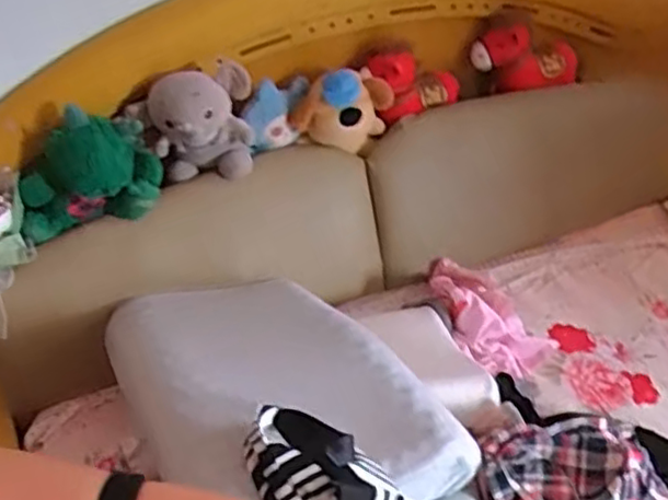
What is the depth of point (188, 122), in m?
1.147
